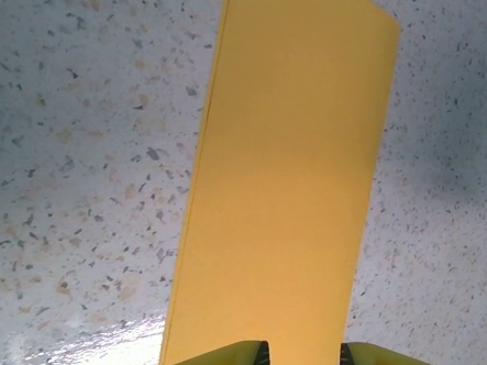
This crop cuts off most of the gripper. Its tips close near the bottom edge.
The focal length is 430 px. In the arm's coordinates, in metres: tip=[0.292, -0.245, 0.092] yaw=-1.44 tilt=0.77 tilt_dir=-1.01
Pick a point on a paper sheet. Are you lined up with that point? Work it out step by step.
Paper sheet: at (297, 95)
Spot straight below the gripper: (155, 268)
Error right in the picture ≈ 0.066 m
Error up in the picture ≈ 0.064 m
Picture right, in the arm's axes = (cos(yaw), sin(yaw)) = (cos(-1.44), sin(-1.44)) = (0.130, -0.991)
Picture up, in the arm's axes = (-sin(yaw), cos(yaw)) = (0.991, 0.130)
Move = error right · picture right + error up · picture up = 0.066 · (0.130, -0.991) + 0.064 · (0.991, 0.130) = (0.072, -0.057) m
New position = tip + move = (0.292, -0.245) + (0.072, -0.057) = (0.364, -0.302) m
Distance to move = √(0.072² + (-0.057)²) = 0.092 m
Lined up (within 0.02 m)? 0.092 ≥ 0.02, so no
